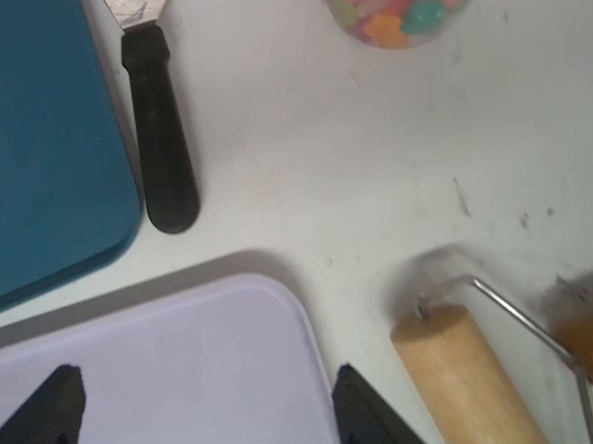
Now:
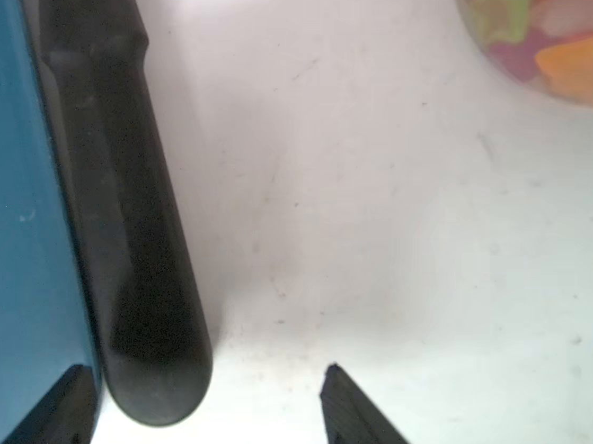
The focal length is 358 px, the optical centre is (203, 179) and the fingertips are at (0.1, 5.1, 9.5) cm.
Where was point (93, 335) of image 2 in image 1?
[136, 188]
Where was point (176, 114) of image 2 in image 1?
[187, 85]
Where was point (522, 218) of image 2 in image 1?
[376, 109]
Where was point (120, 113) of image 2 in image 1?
[159, 82]
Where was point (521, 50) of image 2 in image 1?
[357, 28]
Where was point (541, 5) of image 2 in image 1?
[356, 5]
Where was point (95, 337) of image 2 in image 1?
[138, 189]
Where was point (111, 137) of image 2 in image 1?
[155, 93]
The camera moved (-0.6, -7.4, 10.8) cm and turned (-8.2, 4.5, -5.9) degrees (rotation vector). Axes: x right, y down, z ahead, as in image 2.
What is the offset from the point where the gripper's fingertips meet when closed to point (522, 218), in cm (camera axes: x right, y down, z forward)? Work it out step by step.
In image 1: (376, 109)
Lens distortion: small
Corrected for the turn = (376, 109) rotated by (8.2, -4.5, 5.9) degrees = (357, 75)
Parallax in x = 357 - 522 = -165 px
Pixels from centre = 357 - 203 = 154 px
Depth = (focal length * move right - pixels from centre * move ahead) / parallax = (358 * (-0.6) - 154 * 10.8) / (-165) = (-214.8 - 1663.2) / (-165) = -1878 / (-165) = 11.4 cm
Right of the camera = (x - centre x) * depth / focal length = (522 - 203) * 11.4 / 358 = 10.2 cm
Down from the camera = (y - centre y) * depth / focal length = (218 - 179) * 11.4 / 358 = 1.2 cm
Offset = (right, down, depth) - fingertips = (10.2, 1.2, 11.4) - (0.1, 5.1, 9.5) = (10.1, -3.9, 1.9) cm
Between the fingers? no
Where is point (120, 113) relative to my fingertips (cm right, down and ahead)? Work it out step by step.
In image 1: (159, 82)
Lens distortion: small, but non-square pixels can throw off triangulation
Estimated depth ≈ 10.4 cm
Right of the camera = (x - centre x) * depth / focal length = (120 - 203) * 10.4 / 358 = -2.4 cm
Down from the camera = (y - centre y) * depth / focal length = (113 - 179) * 10.4 / 358 = -1.9 cm
Offset = (right, down, depth) - fingertips = (-2.4, -1.9, 10.4) - (0.1, 5.1, 9.5) = (-2.5, -7.0, 0.9) cm
Between the fingers? no
